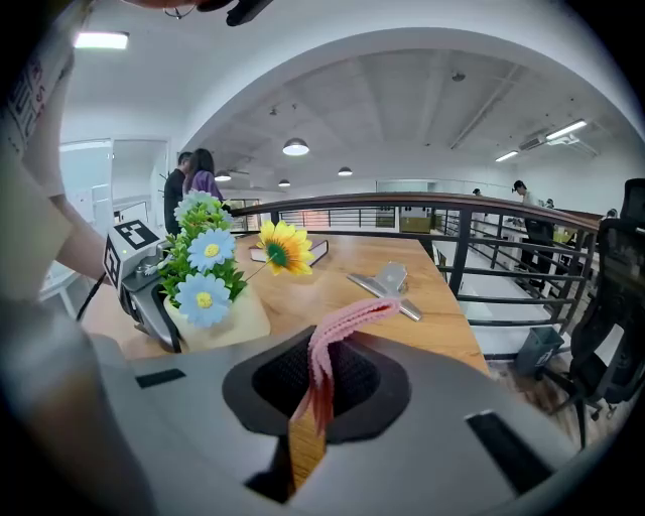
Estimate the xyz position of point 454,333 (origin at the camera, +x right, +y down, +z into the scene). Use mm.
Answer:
(175, 105, 154)

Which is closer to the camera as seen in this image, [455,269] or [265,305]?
[265,305]

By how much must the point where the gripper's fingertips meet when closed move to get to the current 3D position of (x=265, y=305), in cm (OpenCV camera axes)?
(-9.4, 3.7, 14.3)

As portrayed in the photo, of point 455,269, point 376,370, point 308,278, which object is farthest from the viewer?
point 455,269

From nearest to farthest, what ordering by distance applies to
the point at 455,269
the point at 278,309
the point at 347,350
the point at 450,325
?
the point at 347,350 → the point at 450,325 → the point at 278,309 → the point at 455,269

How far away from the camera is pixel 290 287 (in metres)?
0.309

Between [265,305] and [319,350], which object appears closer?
[319,350]

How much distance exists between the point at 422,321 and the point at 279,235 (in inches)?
9.24

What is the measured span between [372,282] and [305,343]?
0.231 meters

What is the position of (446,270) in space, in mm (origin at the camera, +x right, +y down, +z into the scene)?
(690, 91, 717)

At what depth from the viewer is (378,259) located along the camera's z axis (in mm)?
439

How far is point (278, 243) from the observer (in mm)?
199

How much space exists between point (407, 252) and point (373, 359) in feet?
1.672

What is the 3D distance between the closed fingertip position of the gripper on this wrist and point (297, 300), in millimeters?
165

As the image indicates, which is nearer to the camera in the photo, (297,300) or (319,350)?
(319,350)

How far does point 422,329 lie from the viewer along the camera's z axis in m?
0.174

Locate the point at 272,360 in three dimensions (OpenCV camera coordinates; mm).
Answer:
(-24, 51, 63)

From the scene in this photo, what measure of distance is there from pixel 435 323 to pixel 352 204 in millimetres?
779

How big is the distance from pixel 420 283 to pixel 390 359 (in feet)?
0.930

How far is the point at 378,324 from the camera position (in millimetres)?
197

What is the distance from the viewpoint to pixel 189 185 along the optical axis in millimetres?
977

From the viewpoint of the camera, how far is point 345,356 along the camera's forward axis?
79 mm

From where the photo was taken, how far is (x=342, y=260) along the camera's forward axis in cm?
44.8

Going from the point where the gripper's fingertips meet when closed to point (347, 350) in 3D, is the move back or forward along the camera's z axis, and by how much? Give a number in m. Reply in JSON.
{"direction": "back", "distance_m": 0.029}

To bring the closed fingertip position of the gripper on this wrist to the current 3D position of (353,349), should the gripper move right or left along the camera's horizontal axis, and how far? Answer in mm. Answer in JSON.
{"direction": "right", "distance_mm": 23}

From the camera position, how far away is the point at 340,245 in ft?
2.045

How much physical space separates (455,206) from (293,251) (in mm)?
847
